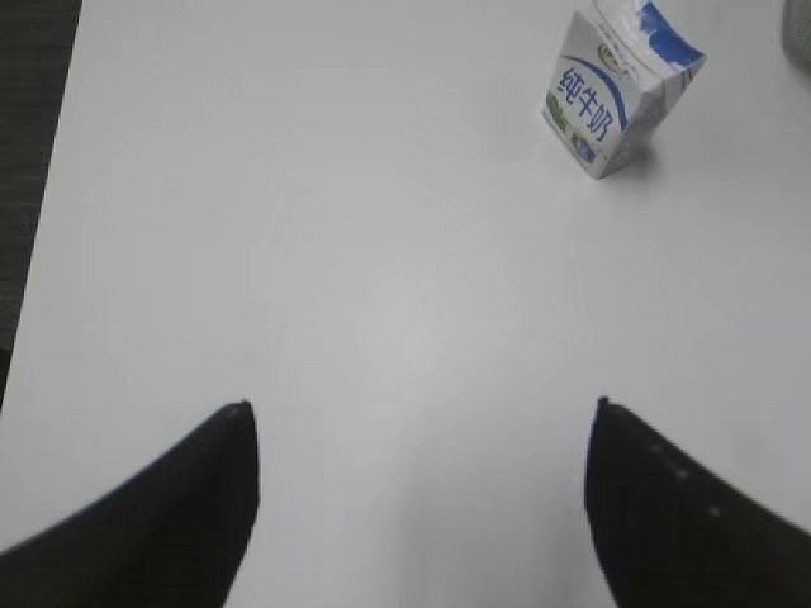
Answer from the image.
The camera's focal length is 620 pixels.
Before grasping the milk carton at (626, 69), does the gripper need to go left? Nope.
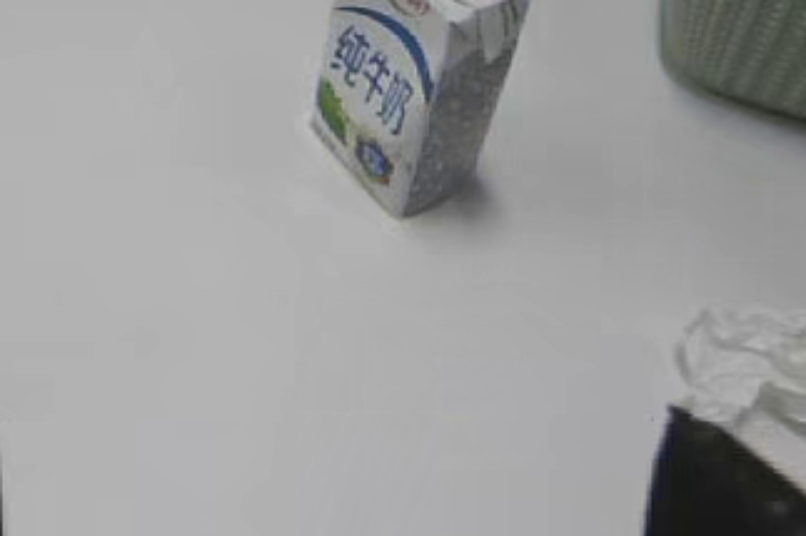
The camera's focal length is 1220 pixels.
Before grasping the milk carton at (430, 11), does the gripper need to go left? Nope.
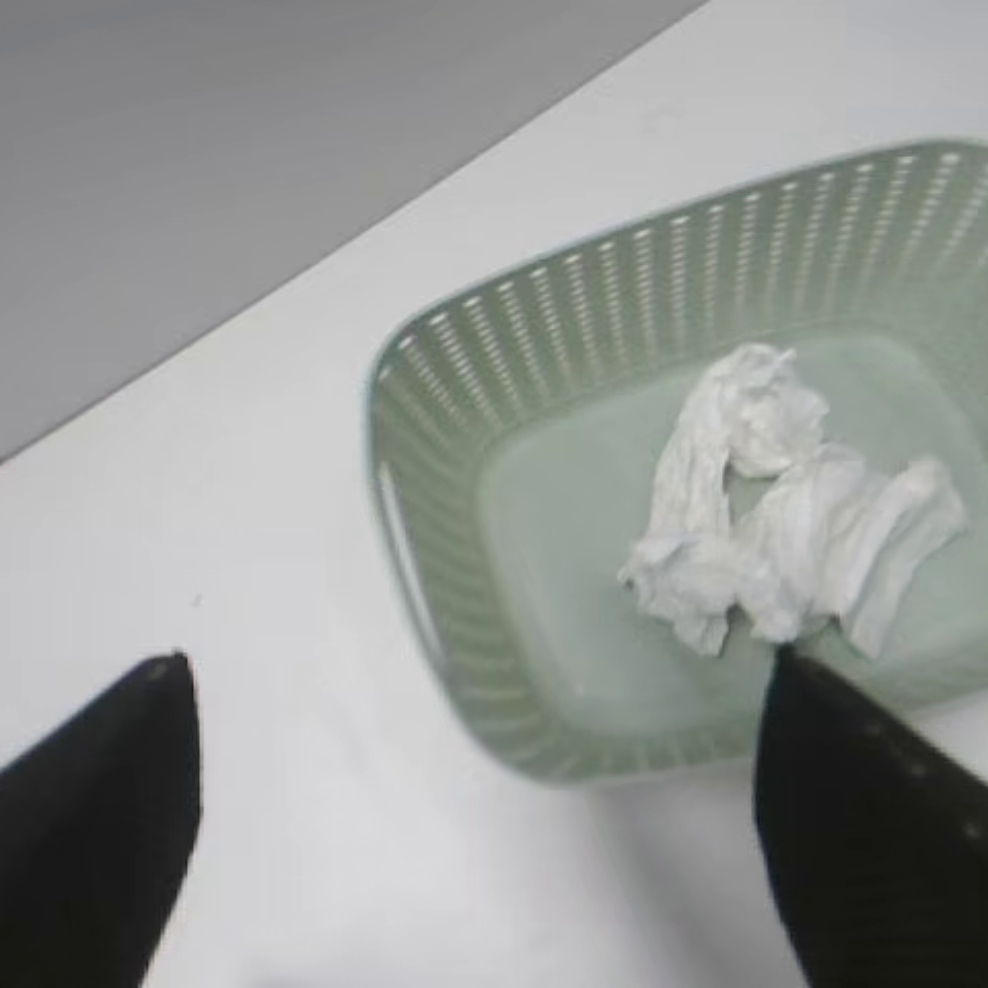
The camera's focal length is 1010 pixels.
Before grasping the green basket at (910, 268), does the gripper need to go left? Nope.
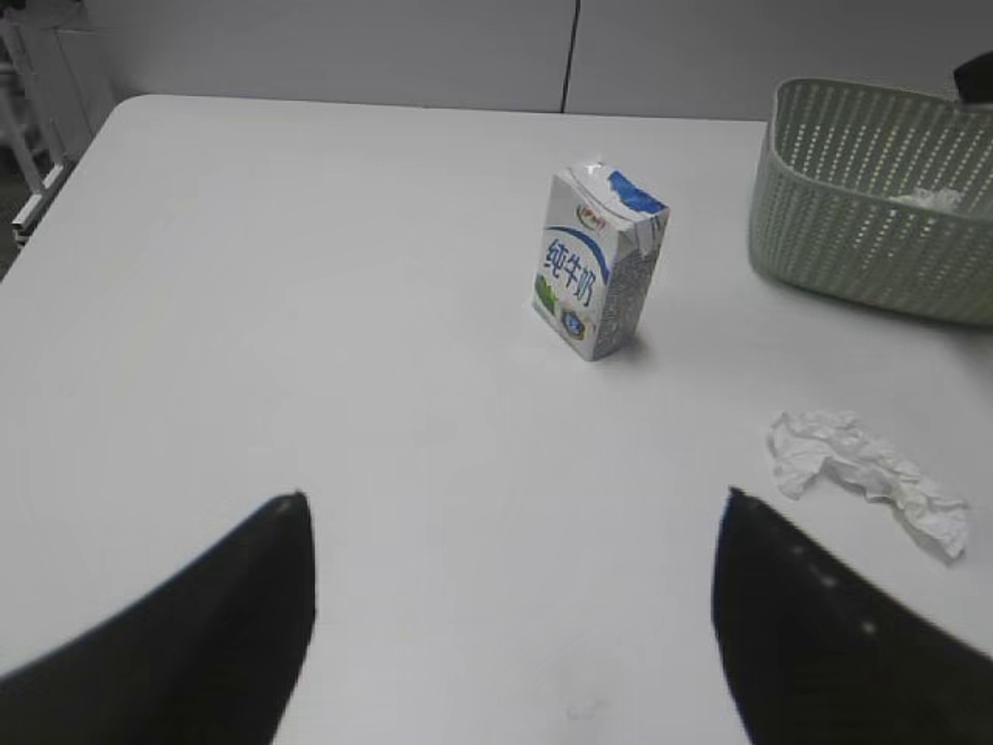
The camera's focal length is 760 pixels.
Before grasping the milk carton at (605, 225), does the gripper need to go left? Nope.
